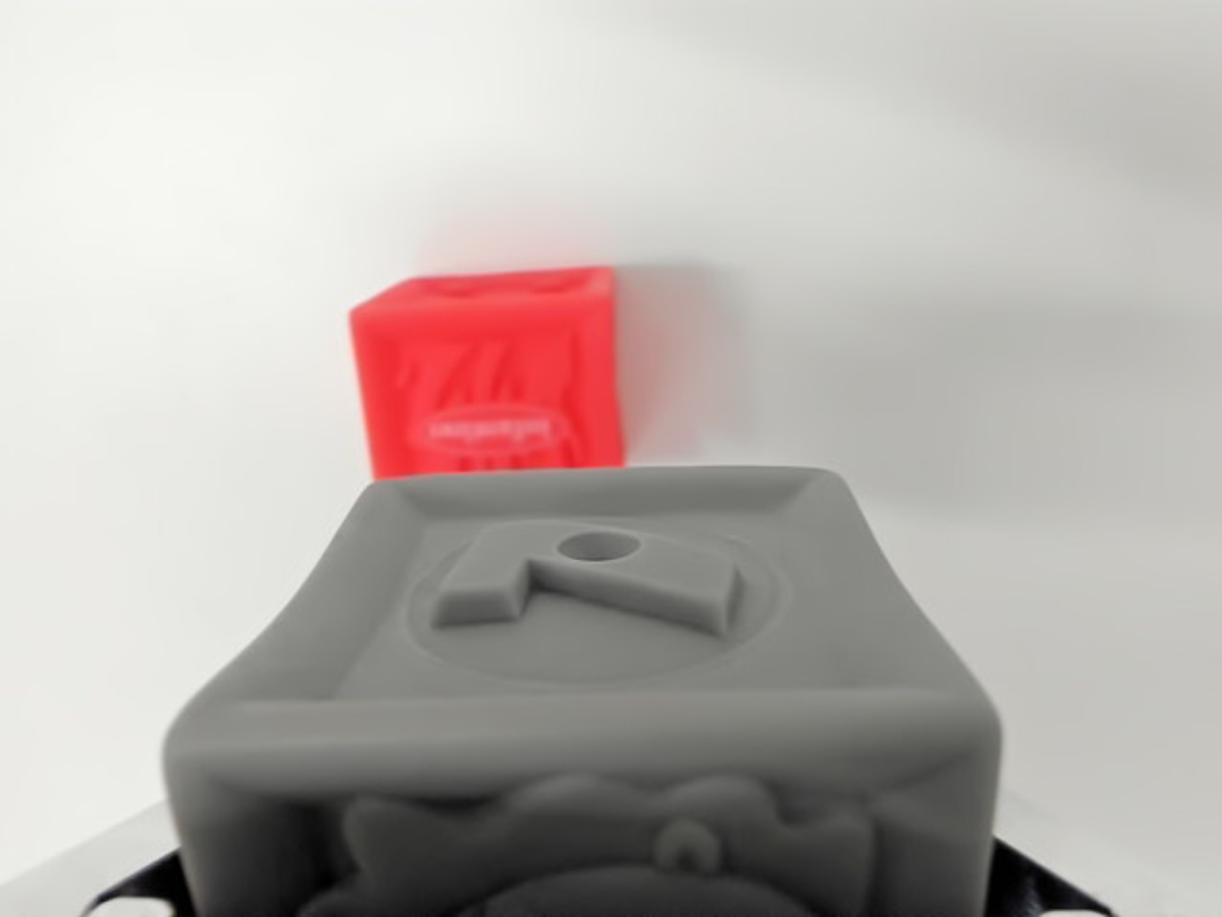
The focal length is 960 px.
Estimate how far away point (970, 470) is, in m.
0.263
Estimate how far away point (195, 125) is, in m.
0.241
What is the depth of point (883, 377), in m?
0.256
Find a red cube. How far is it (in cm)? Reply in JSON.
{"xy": [485, 371], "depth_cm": 20.4}
